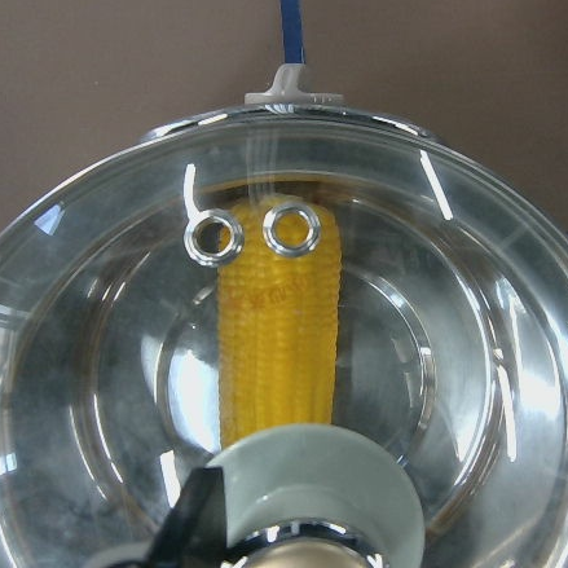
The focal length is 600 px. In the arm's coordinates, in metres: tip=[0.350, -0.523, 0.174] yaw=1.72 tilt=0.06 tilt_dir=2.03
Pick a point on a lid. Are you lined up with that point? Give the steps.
Lid: pixel (272, 264)
Spot straight below the gripper: (390, 458)
Gap right in the picture ≈ -0.038 m
Gap up in the picture ≈ 0.051 m
Picture right, in the arm's axes = (cos(yaw), sin(yaw)) = (cos(1.72), sin(1.72)) = (-0.149, 0.989)
Picture up, in the arm's axes = (-sin(yaw), cos(yaw)) = (-0.989, -0.149)
Move = gap right · picture right + gap up · picture up = -0.038 · (-0.149, 0.989) + 0.051 · (-0.989, -0.149) = (-0.045, -0.045) m
Goal = tip + move = (0.350, -0.523) + (-0.045, -0.045) = (0.305, -0.568) m
Distance to move = √((-0.045)² + (-0.045)²) = 0.064 m
Lined up (within 0.02 m)? 0.064 ≥ 0.02, so no
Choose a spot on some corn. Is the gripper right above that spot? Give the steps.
Corn: pixel (277, 302)
Spot straight below the gripper: (390, 458)
Gap right in the picture ≈ -0.036 m
Gap up in the picture ≈ 0.037 m
Picture right, in the arm's axes = (cos(yaw), sin(yaw)) = (cos(1.72), sin(1.72)) = (-0.149, 0.989)
Picture up, in the arm's axes = (-sin(yaw), cos(yaw)) = (-0.989, -0.149)
Move = gap right · picture right + gap up · picture up = -0.036 · (-0.149, 0.989) + 0.037 · (-0.989, -0.149) = (-0.031, -0.041) m
Goal = tip + move = (0.350, -0.523) + (-0.031, -0.041) = (0.319, -0.564) m
Distance to move = √((-0.031)² + (-0.041)²) = 0.051 m
Lined up (within 0.02 m)? 0.051 ≥ 0.02, so no
